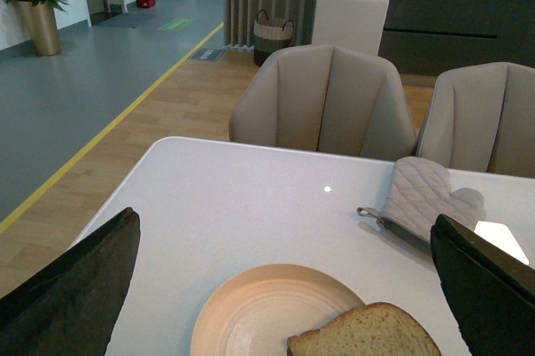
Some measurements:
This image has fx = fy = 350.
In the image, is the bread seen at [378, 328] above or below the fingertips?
below
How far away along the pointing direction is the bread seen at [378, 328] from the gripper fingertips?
around 15.8 centimetres
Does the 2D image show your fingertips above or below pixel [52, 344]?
above
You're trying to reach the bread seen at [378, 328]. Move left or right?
right
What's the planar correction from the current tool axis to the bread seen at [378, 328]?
13.2 centimetres right; 29.7 centimetres down
